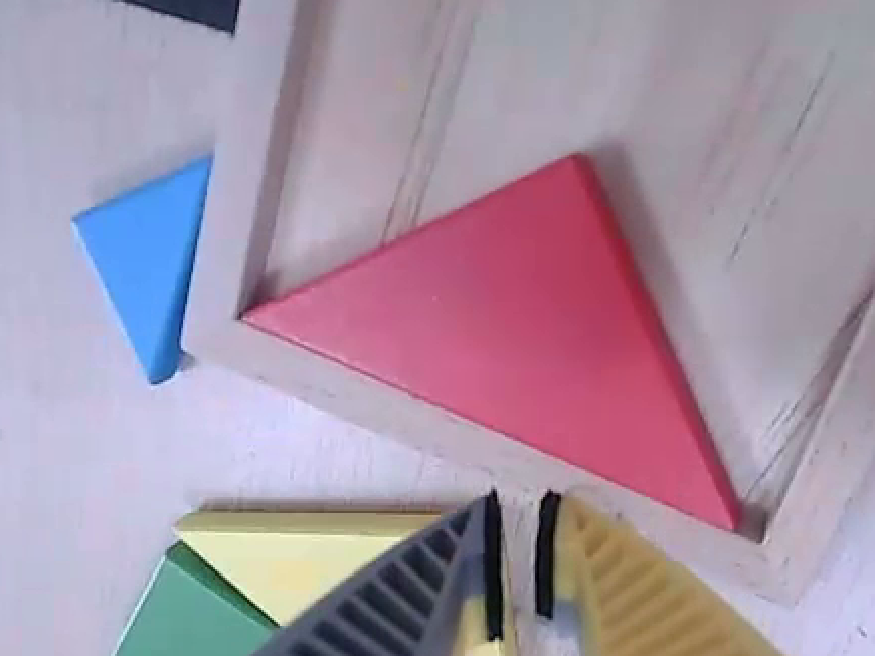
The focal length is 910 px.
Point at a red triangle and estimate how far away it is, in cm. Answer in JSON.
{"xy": [509, 310], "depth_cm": 15.9}
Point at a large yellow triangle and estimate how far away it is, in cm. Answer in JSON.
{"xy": [280, 556], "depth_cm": 18.3}
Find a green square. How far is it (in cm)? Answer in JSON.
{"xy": [192, 630], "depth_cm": 19.2}
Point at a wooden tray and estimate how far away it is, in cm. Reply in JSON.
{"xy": [807, 103], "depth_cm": 14.1}
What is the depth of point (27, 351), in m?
0.19
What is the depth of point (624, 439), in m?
0.16
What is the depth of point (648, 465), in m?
0.16
